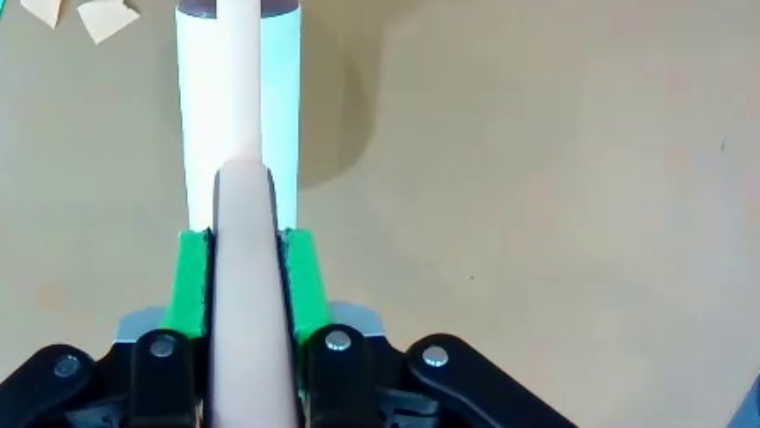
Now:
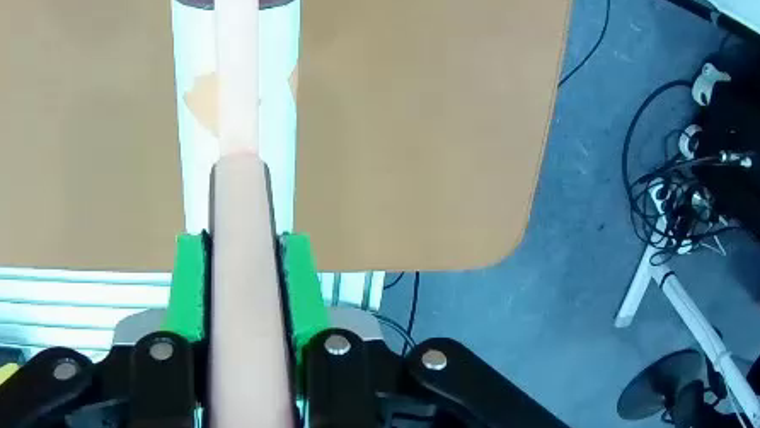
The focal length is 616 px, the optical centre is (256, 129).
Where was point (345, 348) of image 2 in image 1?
on the gripper
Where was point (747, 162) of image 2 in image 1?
out of view
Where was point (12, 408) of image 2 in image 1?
on the gripper
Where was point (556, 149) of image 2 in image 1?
hidden
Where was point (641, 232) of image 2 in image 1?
out of view
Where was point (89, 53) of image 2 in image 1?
out of view
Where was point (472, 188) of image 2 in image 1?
out of view
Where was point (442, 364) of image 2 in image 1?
on the gripper
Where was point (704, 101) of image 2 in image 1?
out of view
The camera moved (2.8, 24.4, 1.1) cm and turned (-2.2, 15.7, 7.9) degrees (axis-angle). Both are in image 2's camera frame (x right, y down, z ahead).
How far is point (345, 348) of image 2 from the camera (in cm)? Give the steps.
Match in image 1: it moves with the camera, so can't triangulate
Depth by eye ~ 11.8 cm
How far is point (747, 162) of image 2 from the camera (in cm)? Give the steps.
Match in image 1: out of view, so can't triangulate
Depth by eye ~ 108.1 cm
